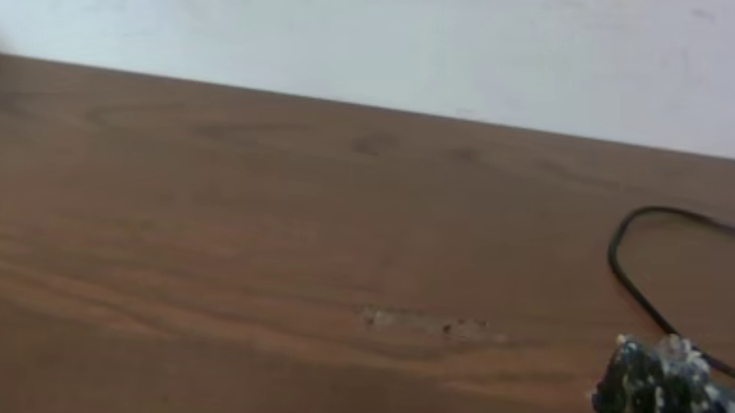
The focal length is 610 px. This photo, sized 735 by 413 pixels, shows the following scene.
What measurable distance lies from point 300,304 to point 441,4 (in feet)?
1.11

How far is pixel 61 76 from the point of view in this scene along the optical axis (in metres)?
0.57

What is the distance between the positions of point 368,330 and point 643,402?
268mm

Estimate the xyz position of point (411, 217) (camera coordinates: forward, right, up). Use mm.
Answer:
(459, 31, -8)

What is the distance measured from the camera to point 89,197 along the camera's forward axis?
412mm

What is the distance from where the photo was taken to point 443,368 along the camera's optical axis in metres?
0.34

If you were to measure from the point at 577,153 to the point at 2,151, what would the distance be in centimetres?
50.0

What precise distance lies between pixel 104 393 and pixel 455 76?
44.2cm

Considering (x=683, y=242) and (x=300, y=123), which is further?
(x=300, y=123)

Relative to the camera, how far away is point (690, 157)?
2.052ft

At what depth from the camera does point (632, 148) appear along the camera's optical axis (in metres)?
0.63

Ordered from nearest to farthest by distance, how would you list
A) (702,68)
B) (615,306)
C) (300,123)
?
(615,306) < (300,123) < (702,68)

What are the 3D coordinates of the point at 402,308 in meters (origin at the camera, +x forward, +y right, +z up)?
(0.372, 0.019, -0.060)

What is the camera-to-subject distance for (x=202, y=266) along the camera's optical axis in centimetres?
37.2

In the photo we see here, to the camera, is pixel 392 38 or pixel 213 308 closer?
pixel 213 308

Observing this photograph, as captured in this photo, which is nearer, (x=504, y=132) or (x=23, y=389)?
(x=23, y=389)

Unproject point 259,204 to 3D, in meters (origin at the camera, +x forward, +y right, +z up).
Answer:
(0.440, -0.080, 0.001)

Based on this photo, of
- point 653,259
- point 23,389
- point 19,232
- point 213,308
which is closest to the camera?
point 23,389

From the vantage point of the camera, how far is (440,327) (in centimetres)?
36.6

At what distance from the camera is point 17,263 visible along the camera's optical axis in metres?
0.34

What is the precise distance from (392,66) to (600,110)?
20.4cm

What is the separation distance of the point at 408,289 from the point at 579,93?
32.7 centimetres

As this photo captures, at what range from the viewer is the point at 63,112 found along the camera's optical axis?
51.0 centimetres
